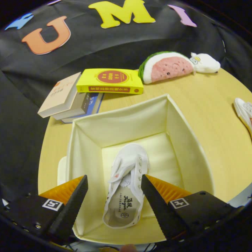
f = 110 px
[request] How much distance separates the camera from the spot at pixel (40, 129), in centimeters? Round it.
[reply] 70 centimeters.
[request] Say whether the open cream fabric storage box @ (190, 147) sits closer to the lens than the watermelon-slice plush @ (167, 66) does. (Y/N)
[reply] Y.
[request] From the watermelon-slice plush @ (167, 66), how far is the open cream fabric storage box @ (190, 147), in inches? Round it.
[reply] 16 inches.
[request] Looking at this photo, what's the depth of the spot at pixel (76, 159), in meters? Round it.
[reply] 0.18 meters.
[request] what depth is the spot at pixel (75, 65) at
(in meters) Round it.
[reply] 0.56 meters.
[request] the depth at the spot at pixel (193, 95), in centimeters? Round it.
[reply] 38 centimeters.
